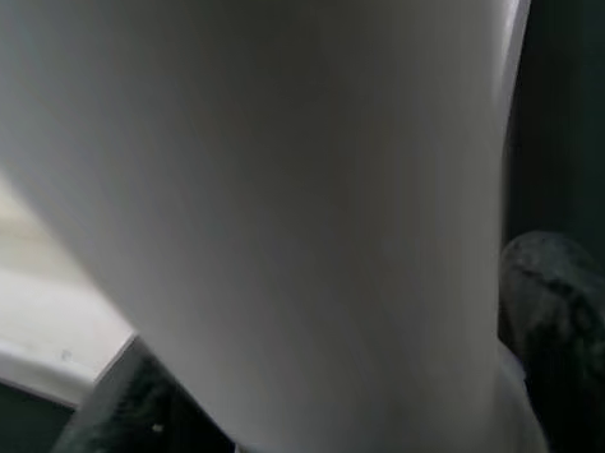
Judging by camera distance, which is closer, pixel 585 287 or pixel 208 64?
pixel 208 64

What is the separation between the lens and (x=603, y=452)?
2.35 inches

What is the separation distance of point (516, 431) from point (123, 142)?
0.188 ft

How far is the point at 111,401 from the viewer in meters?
0.064

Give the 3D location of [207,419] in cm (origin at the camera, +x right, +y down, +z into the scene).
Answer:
(-1.2, 2.4, 6.6)

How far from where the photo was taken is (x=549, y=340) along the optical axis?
6.8 cm

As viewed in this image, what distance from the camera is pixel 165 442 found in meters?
0.063

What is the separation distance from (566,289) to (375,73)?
4.1 centimetres

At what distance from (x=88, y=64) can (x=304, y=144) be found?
0.066 feet

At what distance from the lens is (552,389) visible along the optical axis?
6.6 centimetres

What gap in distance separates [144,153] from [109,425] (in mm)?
33

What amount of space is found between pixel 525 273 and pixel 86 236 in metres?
0.059

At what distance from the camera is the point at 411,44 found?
0.046 metres

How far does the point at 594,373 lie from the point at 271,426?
39mm

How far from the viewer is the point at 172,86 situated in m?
0.045

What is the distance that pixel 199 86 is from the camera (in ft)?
0.146

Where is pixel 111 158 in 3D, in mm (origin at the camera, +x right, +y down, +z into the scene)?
(-18, -7, 50)

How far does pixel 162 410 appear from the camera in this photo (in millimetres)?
63

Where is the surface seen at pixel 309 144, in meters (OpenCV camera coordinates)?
(0.001, -0.007, 0.047)

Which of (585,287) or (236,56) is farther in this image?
(585,287)
